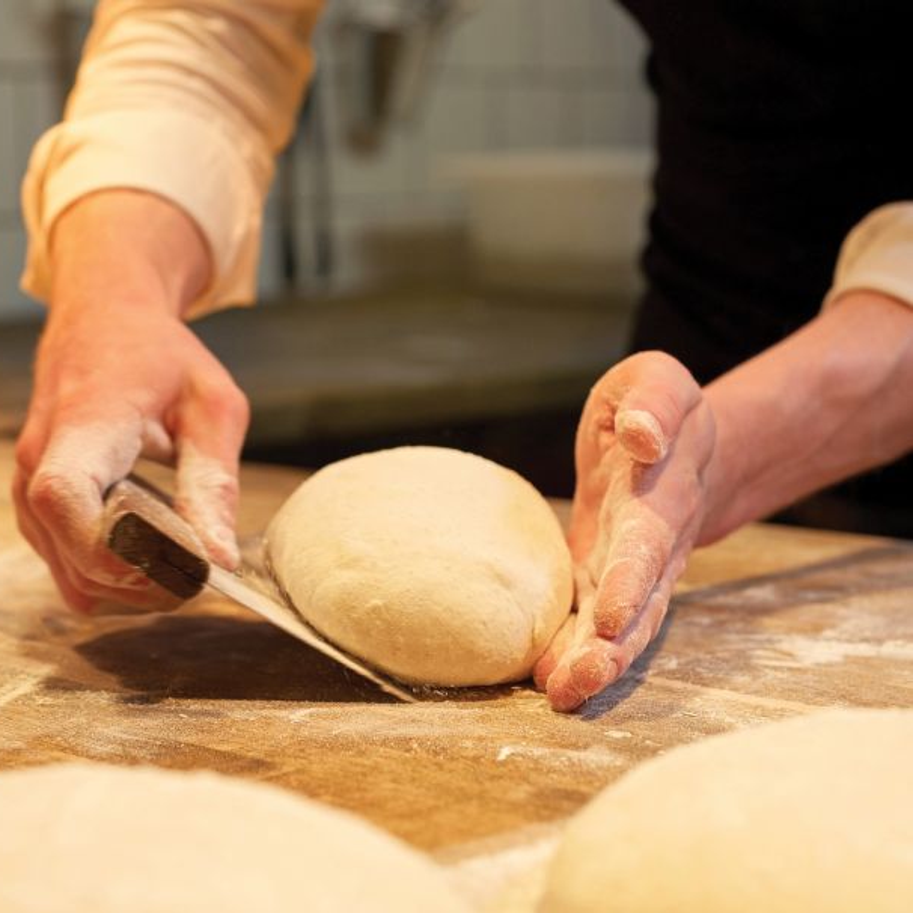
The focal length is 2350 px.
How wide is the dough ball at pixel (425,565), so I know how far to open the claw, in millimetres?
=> Roughly 119 millimetres.
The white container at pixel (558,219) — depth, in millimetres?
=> Roughly 2044 millimetres.
